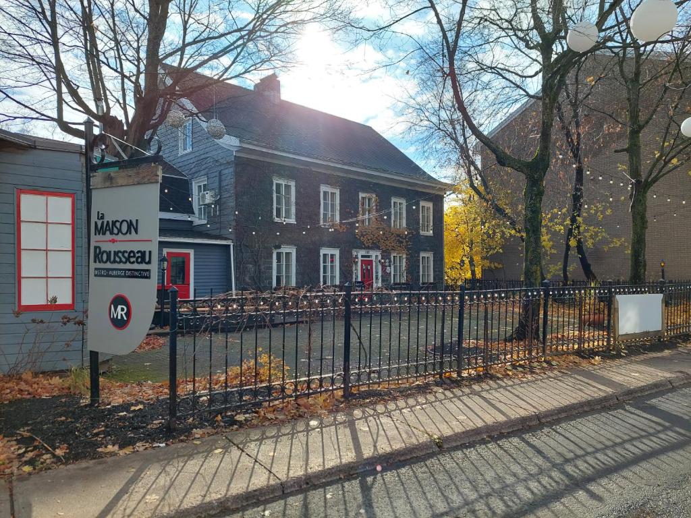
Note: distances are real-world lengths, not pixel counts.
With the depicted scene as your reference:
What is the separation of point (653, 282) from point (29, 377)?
12.4 meters

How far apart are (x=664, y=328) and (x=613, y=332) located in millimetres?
2116

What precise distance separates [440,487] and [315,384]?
272 cm

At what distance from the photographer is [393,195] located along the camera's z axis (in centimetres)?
2409

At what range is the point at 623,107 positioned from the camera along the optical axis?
66.5 ft

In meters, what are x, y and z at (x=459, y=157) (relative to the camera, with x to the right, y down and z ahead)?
(5.80, -5.15, 23.31)

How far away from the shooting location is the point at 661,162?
22391 mm

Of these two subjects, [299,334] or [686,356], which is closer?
[686,356]

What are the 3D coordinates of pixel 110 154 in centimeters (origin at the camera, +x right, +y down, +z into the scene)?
(-548, -243, 1071)

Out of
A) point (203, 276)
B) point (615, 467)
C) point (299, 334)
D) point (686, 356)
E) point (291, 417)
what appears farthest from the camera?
point (203, 276)

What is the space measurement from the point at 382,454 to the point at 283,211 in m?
16.0

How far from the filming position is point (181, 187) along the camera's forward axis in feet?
67.4

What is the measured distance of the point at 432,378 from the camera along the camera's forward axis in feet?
23.0

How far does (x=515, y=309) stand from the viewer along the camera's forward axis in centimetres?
888

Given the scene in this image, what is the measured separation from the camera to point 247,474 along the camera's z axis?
3834mm

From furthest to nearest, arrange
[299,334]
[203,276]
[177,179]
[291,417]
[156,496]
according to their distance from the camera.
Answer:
1. [177,179]
2. [203,276]
3. [299,334]
4. [291,417]
5. [156,496]

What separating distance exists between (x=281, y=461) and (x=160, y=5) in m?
11.1

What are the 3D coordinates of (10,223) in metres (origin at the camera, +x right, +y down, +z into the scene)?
(-4.88, -0.52, 6.70)

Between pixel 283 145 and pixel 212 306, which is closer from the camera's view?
pixel 212 306

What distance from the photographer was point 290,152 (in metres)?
19.2

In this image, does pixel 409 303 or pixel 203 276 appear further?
pixel 203 276

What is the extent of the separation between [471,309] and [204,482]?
196 inches

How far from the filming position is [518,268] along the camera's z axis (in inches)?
1162
